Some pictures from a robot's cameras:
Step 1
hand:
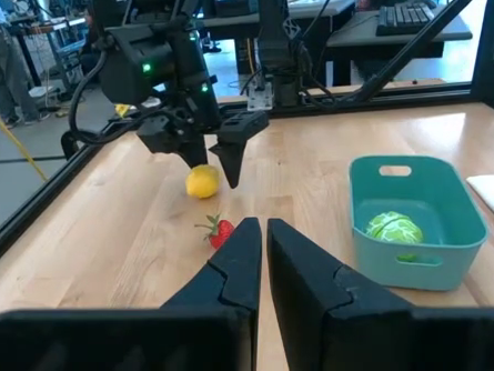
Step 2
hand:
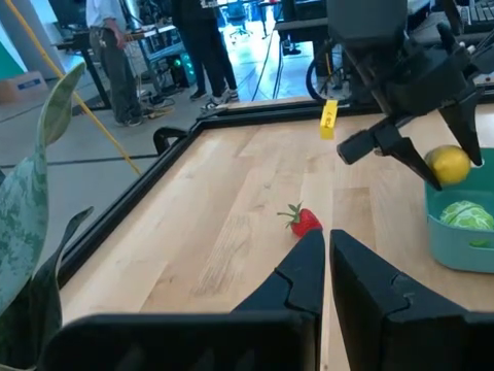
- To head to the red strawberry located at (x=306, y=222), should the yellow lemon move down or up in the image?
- down
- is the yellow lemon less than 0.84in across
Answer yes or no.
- no
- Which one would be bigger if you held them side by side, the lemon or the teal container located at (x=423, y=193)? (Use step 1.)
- the teal container
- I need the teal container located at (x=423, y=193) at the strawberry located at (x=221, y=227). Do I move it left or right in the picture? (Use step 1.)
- left
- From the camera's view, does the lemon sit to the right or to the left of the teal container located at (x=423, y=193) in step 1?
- left
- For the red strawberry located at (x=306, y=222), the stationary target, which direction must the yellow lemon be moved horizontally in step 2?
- left
